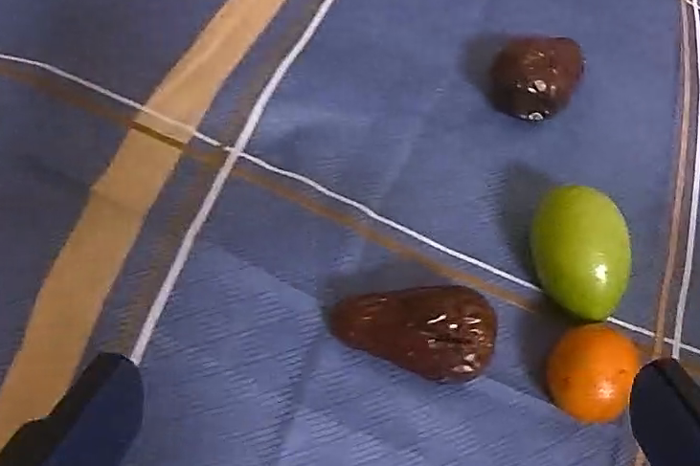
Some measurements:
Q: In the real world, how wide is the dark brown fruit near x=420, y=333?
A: about 28 mm
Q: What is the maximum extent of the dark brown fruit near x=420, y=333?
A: about 54 mm
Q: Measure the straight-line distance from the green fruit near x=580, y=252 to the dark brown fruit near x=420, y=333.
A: about 64 mm
